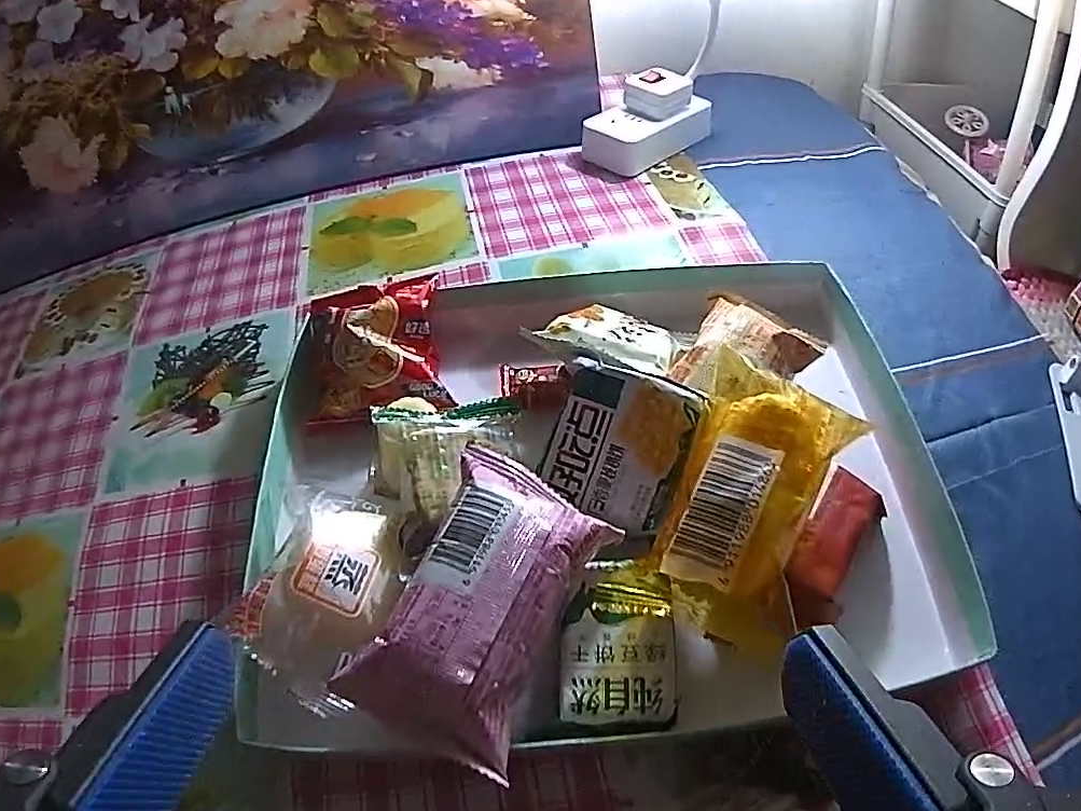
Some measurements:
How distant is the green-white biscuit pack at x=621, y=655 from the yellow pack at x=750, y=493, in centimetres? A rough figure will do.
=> 7 cm
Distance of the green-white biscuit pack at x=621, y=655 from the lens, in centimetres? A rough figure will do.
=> 22 cm
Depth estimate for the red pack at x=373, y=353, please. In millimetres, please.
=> 308 mm
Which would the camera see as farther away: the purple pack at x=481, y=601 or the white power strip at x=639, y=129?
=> The white power strip
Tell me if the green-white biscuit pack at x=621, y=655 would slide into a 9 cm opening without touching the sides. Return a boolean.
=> True
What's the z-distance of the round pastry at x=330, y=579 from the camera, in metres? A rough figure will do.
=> 0.22 m
